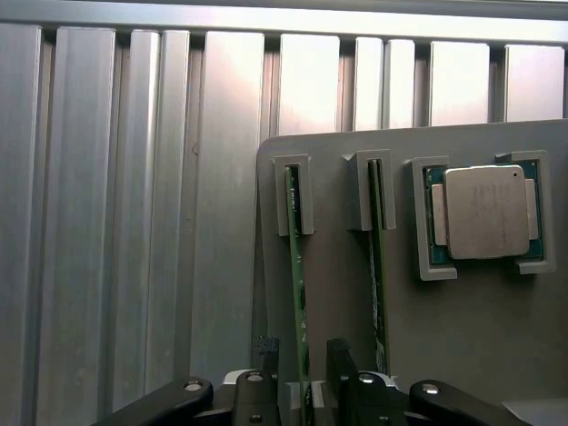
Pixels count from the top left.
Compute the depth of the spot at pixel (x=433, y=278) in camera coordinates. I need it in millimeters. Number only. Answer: 167
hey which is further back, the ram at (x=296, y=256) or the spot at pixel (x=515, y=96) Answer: spot at pixel (x=515, y=96)
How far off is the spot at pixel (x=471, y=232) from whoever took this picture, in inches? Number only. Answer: 6
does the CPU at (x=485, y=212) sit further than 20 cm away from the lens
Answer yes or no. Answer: no
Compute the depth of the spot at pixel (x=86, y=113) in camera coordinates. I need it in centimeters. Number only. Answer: 19
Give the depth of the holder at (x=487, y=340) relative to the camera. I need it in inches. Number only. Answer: 7
